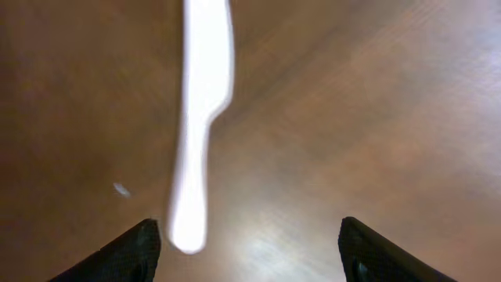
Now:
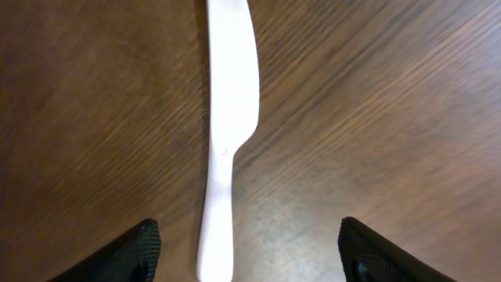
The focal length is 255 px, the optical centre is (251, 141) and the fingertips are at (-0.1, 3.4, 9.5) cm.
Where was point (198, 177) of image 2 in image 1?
[169, 142]
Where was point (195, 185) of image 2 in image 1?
[165, 147]
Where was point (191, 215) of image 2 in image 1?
[162, 178]
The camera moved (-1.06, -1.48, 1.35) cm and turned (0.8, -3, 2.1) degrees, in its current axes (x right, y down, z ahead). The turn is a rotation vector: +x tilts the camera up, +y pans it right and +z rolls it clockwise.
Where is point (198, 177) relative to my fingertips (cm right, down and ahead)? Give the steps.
In image 1: (169, 142)
Lens distortion: small
Corrected for the turn = (169, 142) rotated by (-0.8, 3, -2.1) degrees = (184, 148)
Shift in y = 148 − 177 = -29 px
Pixels from centre = 148 − 141 = 7 px
Depth = (focal length × move down − pixels from centre × move ahead) ÷ shift = (255 × (-1.48) − 7 × 1.35) ÷ (-29) = (-377.4 − 9.45) ÷ (-29) = -386.85 ÷ (-29) = 13.3 cm
Right of the camera = (x − centre x) × depth ÷ focal length = (198 − 251) × 13.3 ÷ 255 = -2.8 cm
Down from the camera = (y − centre y) × depth ÷ focal length = (177 − 141) × 13.3 ÷ 255 = 1.9 cm
From the fingertips = (right, down, depth) − fingertips = (-2.8, 1.9, 13.3) − (-0.1, 3.4, 9.5) = (-2.7, -1.5, 3.8) cm
Would the fingertips close on that exact spot? no
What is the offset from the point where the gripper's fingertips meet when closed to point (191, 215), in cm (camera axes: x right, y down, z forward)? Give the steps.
In image 1: (162, 178)
Lens distortion: small
Corrected for the turn = (162, 178) rotated by (-0.8, 3, -2.1) degrees = (178, 184)
Shift in y = 184 − 215 = -31 px
Pixels from centre = 184 − 141 = 43 px
Depth = (focal length × move down − pixels from centre × move ahead) ÷ shift = (255 × (-1.48) − 43 × 1.35) ÷ (-31) = (-377.4 − 58.05) ÷ (-31) = -435.45 ÷ (-31) = 14.0 cm
Right of the camera = (x − centre x) × depth ÷ focal length = (191 − 251) × 14.0 ÷ 255 = -3.3 cm
Down from the camera = (y − centre y) × depth ÷ focal length = (215 − 141) × 14.0 ÷ 255 = 4.1 cm
From the fingertips = (right, down, depth) − fingertips = (-3.3, 4.1, 14.0) − (-0.1, 3.4, 9.5) = (-3.2, 0.7, 4.5) cm
Would the fingertips close on that exact spot? no
